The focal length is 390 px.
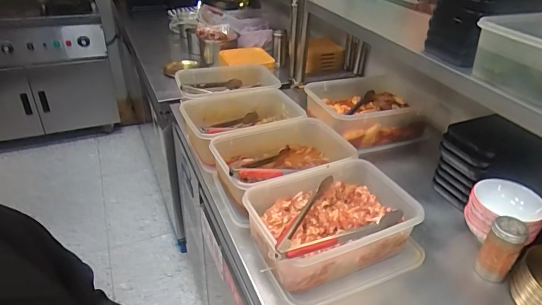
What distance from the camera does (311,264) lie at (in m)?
0.628

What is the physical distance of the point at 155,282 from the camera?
66.05 inches

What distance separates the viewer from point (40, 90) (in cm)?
236.3

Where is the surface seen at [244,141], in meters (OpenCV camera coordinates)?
(-0.065, -0.026, 0.978)

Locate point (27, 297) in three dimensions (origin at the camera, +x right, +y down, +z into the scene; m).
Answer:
(-0.136, 0.081, 0.219)

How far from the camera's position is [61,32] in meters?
2.206

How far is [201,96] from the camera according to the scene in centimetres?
111.9

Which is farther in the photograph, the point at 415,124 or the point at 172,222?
the point at 172,222

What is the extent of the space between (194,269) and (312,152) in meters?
0.974

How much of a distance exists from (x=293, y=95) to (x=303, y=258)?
0.869 m

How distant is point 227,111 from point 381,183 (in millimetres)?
516

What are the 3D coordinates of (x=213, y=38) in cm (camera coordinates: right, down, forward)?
(-21.9, -43.4, 150.3)

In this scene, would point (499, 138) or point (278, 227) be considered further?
point (499, 138)

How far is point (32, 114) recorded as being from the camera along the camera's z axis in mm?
2375

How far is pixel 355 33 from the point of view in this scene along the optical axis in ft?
3.850

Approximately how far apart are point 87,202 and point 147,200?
0.298 meters

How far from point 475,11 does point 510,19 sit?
0.264 ft

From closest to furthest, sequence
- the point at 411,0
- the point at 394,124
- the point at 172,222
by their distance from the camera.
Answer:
the point at 394,124, the point at 411,0, the point at 172,222

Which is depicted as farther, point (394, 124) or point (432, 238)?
point (394, 124)

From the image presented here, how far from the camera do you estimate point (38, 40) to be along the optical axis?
7.205ft

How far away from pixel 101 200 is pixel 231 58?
1.096 meters

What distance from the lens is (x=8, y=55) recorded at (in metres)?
2.211

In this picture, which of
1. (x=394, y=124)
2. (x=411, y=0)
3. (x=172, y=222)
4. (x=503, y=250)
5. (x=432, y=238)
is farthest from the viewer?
(x=172, y=222)
